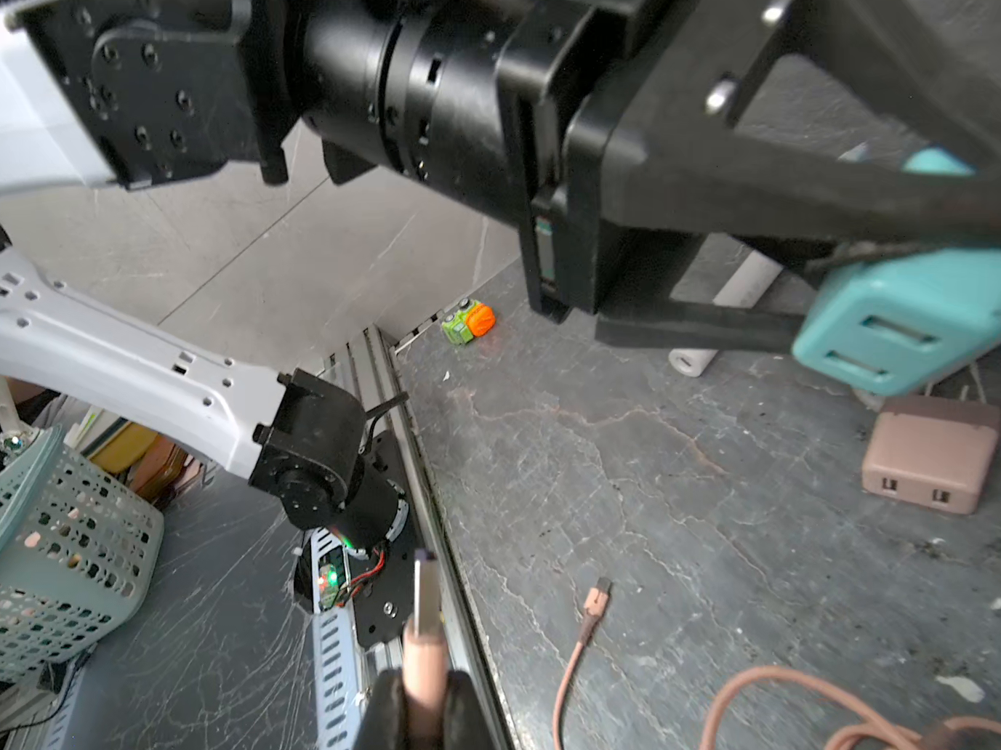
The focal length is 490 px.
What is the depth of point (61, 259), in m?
0.56
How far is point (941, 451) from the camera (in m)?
0.23
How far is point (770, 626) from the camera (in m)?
0.25
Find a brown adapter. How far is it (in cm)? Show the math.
Position in the image: (931, 448)
Edges: (917, 503), (943, 398)
Size in pixels = √((943 - 917)² + (503 - 398)²) = 108 px
Real size ≈ 4.9 cm
Distance from the camera = focal length · real size / size in pixels = 490 · 4.9 / 108 = 22.2 cm
